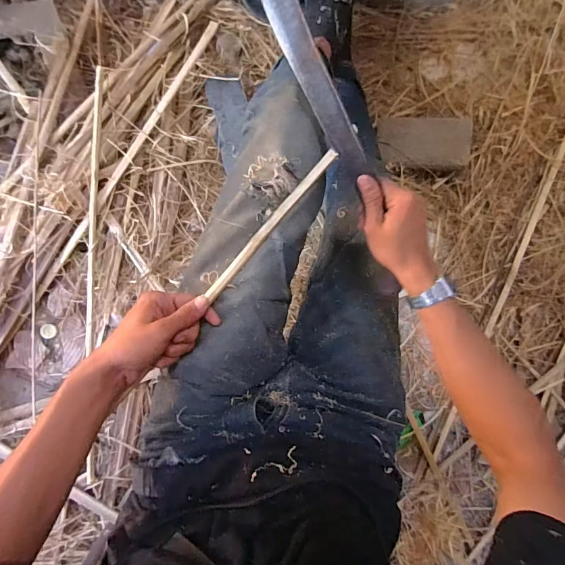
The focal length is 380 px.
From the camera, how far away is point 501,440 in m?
0.405

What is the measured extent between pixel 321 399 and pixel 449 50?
0.949 meters

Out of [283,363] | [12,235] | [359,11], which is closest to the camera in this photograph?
[283,363]

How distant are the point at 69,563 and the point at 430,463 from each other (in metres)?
0.799

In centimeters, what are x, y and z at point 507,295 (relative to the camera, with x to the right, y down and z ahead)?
(52.1, 3.0, 85.4)

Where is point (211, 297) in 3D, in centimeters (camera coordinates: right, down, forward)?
(-8.3, 1.8, 45.8)

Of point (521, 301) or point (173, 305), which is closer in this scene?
point (173, 305)

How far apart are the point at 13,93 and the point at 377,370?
3.187 feet

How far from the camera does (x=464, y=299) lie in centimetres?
87.2

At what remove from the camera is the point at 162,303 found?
0.449m

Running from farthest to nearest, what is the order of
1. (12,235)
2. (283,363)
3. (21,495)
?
1. (12,235)
2. (283,363)
3. (21,495)

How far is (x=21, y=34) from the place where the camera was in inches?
35.83

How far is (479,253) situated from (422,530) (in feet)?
2.031

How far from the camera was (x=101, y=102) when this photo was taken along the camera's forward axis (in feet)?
2.869

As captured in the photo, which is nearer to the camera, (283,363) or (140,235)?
(283,363)

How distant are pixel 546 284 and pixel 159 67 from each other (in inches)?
40.49

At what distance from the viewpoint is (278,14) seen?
0.392m

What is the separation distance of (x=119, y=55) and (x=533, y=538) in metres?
1.127

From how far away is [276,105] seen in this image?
453 mm

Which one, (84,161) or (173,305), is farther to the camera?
(84,161)

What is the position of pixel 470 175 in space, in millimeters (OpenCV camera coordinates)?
(438, -248, 872)

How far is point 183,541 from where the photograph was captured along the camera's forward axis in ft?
1.236

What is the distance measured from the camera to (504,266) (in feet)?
2.831
